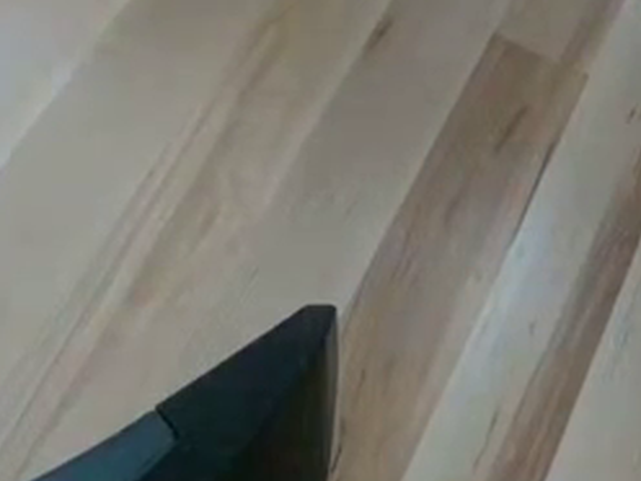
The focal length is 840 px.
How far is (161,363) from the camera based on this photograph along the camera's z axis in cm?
29.6

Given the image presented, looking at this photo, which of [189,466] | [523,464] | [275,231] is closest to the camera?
[189,466]

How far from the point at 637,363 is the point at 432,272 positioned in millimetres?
82

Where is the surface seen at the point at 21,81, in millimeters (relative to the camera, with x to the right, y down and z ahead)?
(-111, -61, 330)

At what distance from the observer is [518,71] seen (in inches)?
13.18

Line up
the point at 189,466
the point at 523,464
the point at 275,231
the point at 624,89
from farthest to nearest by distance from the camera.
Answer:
the point at 624,89 → the point at 275,231 → the point at 523,464 → the point at 189,466

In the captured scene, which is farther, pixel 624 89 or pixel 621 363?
pixel 624 89

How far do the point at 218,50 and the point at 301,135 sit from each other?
0.05 meters

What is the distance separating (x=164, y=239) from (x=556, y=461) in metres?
0.16

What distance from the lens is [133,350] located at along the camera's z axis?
0.30m

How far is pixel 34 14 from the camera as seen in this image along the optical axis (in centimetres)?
34.0

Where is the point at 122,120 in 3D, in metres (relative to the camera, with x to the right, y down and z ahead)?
(-0.073, -0.046, 0.326)

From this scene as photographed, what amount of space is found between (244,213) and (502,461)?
128 millimetres

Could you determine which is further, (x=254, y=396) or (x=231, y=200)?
(x=231, y=200)

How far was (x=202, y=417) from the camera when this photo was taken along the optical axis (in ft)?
0.25

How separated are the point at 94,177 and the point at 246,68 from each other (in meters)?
0.07

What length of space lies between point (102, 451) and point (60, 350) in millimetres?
238

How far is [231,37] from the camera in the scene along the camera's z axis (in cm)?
33.8

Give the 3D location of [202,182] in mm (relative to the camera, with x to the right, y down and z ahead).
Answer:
(-42, -22, 318)

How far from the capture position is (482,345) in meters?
0.30

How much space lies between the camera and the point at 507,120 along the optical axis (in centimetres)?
32.7

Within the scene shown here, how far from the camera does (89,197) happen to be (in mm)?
315

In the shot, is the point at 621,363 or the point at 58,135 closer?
the point at 621,363
